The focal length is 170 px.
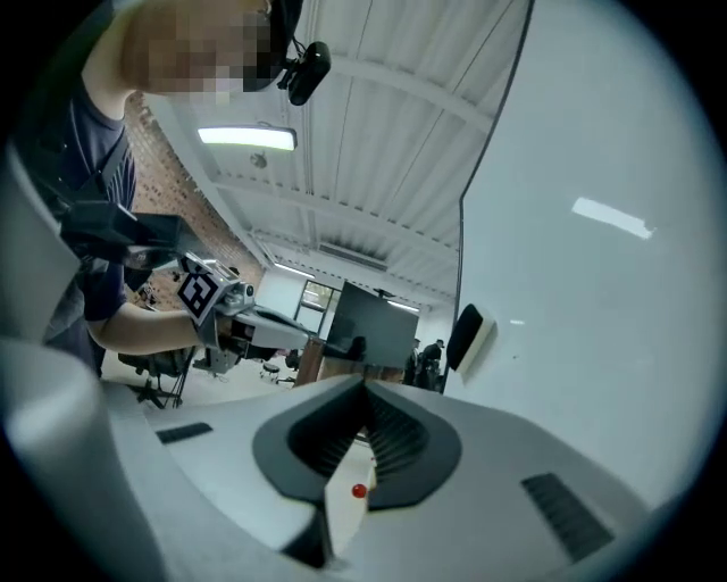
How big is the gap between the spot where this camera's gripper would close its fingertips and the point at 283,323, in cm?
18.8

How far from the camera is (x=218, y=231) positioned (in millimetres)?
2614

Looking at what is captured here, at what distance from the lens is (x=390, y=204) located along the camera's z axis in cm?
214.6

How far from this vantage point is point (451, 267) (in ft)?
10.518

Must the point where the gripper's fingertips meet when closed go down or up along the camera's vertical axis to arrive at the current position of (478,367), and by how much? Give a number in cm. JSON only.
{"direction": "down", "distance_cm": 6.7}

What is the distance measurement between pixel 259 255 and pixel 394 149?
4082 mm

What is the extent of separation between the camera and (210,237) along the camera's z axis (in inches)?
96.22

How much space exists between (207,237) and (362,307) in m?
3.072

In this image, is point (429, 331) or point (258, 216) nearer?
point (258, 216)

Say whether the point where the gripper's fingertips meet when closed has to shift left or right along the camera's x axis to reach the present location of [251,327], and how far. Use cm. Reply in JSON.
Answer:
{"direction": "left", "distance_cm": 14.3}

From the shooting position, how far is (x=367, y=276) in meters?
4.221

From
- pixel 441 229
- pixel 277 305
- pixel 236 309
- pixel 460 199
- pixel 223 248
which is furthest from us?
pixel 277 305

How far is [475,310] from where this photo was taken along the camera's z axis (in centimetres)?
23.4

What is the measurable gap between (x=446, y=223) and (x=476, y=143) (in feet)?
3.805

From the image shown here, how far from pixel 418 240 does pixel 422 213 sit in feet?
1.589

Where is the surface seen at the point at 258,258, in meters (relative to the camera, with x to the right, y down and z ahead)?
(-2.829, -0.760, 4.110)

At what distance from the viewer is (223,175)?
2.050 m

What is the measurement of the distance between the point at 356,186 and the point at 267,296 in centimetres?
366.6

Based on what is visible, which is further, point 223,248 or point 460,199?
point 223,248

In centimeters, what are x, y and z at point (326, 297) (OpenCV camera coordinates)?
(-99.8, 26.5, 441.5)

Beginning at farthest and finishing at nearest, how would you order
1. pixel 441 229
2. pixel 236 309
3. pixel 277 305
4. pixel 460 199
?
1. pixel 277 305
2. pixel 441 229
3. pixel 460 199
4. pixel 236 309

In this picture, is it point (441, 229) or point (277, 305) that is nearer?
point (441, 229)

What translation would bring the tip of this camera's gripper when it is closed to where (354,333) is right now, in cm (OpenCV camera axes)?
(-8.8, 40.3, 153.6)

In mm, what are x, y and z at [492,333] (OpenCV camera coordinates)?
(180, 66, 205)

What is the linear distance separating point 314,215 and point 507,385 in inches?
122.30

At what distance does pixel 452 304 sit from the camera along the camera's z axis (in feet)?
14.415

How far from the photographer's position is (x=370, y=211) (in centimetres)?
238.8
